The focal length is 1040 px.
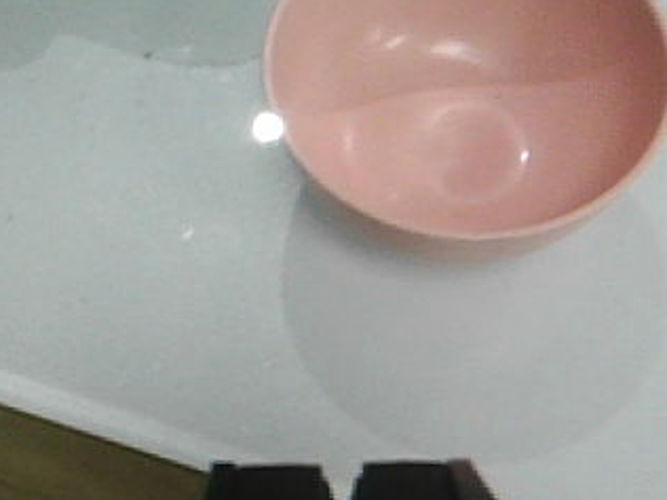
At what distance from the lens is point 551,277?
0.37m

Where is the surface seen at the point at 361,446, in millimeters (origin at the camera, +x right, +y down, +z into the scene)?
(9, 65, 343)

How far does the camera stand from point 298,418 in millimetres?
348

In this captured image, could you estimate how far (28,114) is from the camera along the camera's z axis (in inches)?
15.80

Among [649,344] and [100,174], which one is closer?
[649,344]

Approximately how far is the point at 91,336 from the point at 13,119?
0.10 m

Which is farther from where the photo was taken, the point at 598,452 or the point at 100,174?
the point at 100,174

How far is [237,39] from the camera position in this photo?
0.42 m

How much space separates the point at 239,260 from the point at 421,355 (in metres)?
0.07

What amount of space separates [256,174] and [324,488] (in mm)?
295

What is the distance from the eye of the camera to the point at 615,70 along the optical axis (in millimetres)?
387

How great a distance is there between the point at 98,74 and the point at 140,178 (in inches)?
2.01

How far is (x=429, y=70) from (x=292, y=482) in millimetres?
311

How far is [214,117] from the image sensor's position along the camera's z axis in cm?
40.4

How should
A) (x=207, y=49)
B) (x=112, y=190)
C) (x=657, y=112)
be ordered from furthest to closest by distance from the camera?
(x=207, y=49) > (x=112, y=190) > (x=657, y=112)

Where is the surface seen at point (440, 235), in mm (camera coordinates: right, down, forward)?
(32, -4, 313)

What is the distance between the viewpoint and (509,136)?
387 millimetres

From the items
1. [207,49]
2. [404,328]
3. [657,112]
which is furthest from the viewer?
[207,49]

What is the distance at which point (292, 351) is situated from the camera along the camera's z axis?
35.9cm

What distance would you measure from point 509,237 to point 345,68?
0.11 m

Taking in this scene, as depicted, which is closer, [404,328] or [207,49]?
[404,328]

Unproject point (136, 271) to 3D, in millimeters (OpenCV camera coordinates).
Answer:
(-71, 8, 372)

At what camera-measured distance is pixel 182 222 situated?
0.38 metres
